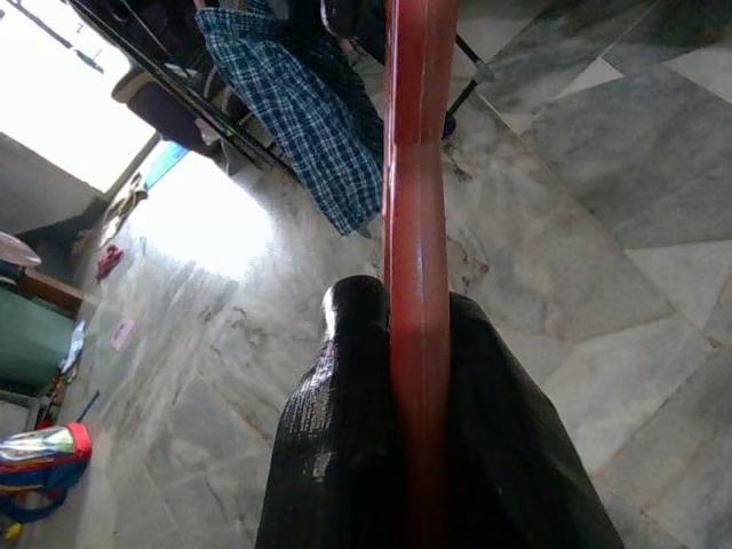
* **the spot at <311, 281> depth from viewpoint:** 51.6 inches
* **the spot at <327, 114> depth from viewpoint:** 22.0 inches
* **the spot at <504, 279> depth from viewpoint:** 37.6 inches
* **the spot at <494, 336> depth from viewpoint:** 2.8 inches
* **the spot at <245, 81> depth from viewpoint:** 20.5 inches
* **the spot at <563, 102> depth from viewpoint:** 43.1 inches
